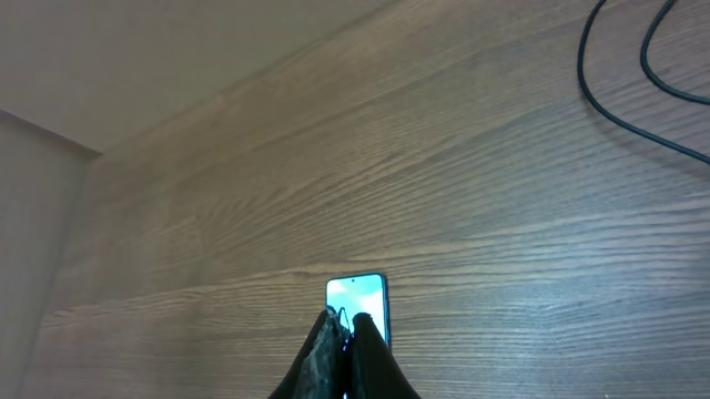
From the camera's point of view, which is nearer: the spot at (284, 254) or the spot at (254, 22)?
A: the spot at (254, 22)
B: the spot at (284, 254)
B

Range to the spot at (158, 34)?
A: 16 inches
B: 33 inches
C: 23 inches
C

Judge whether the spot at (600, 353) lies more than 4.5 inches away from the camera.
A: Yes
B: No
A

quick q: the spot at (530, 198) farther from cam than the spot at (680, 298)?
A: No
B: Yes
B

Give me the range from the camera to the spot at (501, 287).
A: 13 inches
B: 36 inches
C: 22 inches
A

Give the 3D distance separating the spot at (530, 198) and the spot at (600, 353).
A: 5 inches
B: 3 inches
C: 21 inches
D: 11 inches
A

